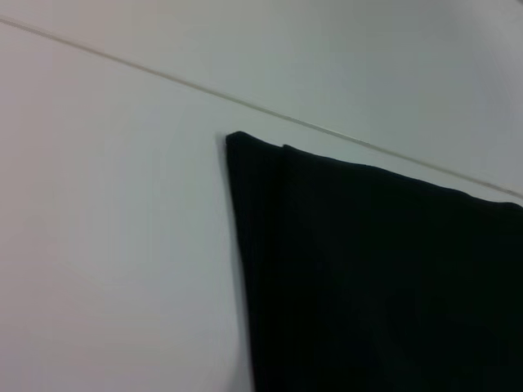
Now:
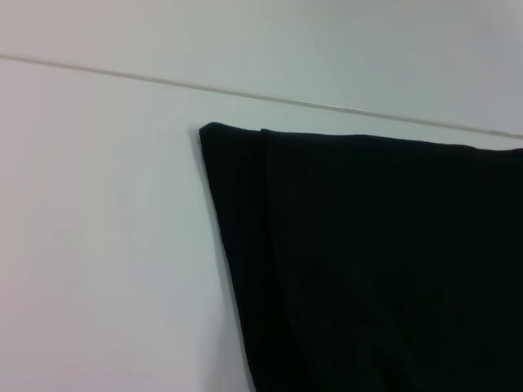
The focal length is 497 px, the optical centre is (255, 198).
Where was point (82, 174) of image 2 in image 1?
[116, 159]
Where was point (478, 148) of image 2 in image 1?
[472, 196]
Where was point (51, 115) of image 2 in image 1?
[92, 100]
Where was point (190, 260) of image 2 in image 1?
[208, 256]
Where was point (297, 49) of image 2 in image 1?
[320, 77]
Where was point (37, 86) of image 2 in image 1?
[82, 70]
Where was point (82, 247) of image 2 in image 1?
[111, 228]
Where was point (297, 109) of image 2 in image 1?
[315, 132]
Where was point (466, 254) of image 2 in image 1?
[455, 291]
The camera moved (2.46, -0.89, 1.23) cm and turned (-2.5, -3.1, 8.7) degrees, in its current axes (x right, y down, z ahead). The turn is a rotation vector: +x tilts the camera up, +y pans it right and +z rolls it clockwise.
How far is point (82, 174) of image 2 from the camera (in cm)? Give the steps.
In image 1: (116, 159)
Lens distortion: small
Corrected for the turn = (116, 159) rotated by (2.5, 3.1, -8.7) degrees = (138, 157)
Parallax in x = 138 - 82 = 56 px
Pixels from centre = 138 - 255 = -117 px
Depth = (focal length * move right - pixels from centre * move ahead) / parallax = (497 * 2.46 - (-117) * 1.23) / 56 = (1222.62 - (-143.91)) / 56 = 1366.53 / 56 = 24.4 cm
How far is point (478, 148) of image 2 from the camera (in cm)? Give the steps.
In image 1: (472, 196)
Lens distortion: small
Corrected for the turn = (472, 196) rotated by (2.5, 3.1, -8.7) degrees = (501, 138)
Parallax in x = 501 - 478 = 23 px
Pixels from centre = 501 - 255 = 246 px
Depth = (focal length * move right - pixels from centre * move ahead) / parallax = (497 * 2.46 - 246 * 1.23) / 23 = (1222.62 - 302.58) / 23 = 920.04 / 23 = 40.0 cm
